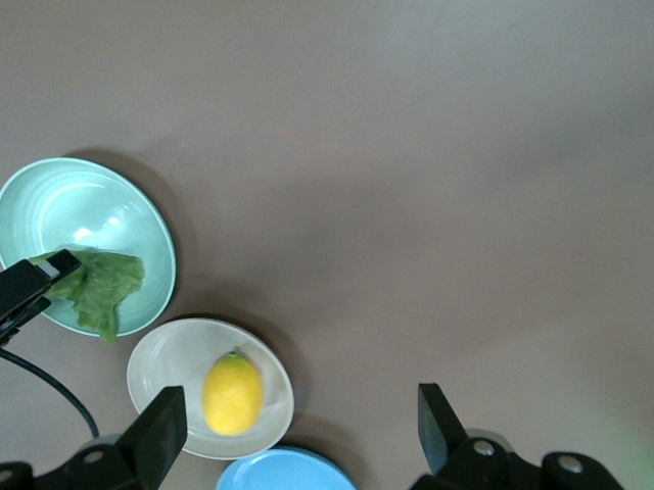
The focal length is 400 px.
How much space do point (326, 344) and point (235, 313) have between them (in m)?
0.105

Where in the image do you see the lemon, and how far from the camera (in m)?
(232,392), 0.394 m

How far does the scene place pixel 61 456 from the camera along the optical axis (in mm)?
530

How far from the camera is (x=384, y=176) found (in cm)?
36.5

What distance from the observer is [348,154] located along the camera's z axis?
1.187 feet

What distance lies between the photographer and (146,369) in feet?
1.483

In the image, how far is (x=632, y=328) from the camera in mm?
384

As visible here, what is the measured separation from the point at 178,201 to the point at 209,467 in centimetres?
33.8

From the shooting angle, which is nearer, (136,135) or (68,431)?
(136,135)

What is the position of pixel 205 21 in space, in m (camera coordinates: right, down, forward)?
(-0.107, -0.194, 0.338)

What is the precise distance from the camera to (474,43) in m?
0.322

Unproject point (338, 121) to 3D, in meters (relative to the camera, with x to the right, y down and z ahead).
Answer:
(0.008, -0.111, 0.353)

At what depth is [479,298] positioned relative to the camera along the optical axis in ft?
1.292

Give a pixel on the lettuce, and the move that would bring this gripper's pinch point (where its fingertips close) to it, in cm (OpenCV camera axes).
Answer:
[100, 287], offset (-21.9, -1.9, 23.1)

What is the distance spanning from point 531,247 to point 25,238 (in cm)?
51.1

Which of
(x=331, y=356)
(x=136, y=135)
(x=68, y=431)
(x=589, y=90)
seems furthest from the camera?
(x=68, y=431)

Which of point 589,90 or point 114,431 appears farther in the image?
point 114,431

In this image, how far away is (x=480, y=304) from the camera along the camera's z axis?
39.6cm

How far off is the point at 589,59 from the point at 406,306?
0.265 metres
